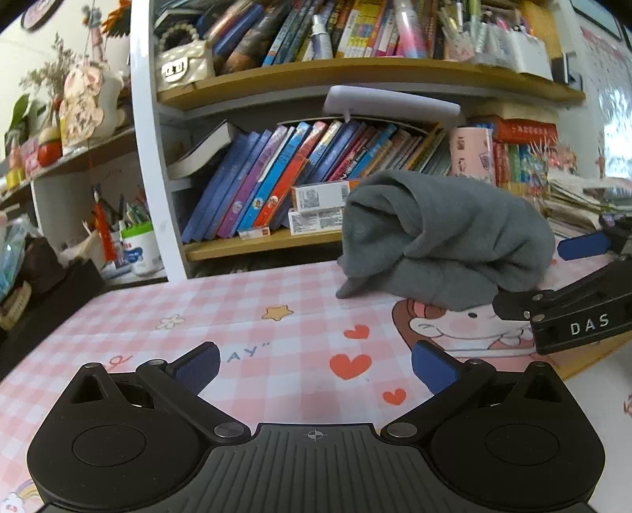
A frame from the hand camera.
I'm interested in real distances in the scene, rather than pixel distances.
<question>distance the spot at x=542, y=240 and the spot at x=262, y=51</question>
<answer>53.5 cm</answer>
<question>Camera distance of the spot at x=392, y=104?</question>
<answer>38.6 cm</answer>
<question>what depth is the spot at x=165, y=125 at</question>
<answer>47.6 cm</answer>
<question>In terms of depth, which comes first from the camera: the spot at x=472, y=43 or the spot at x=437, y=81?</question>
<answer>the spot at x=472, y=43</answer>
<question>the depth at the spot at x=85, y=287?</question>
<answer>44.3 cm</answer>
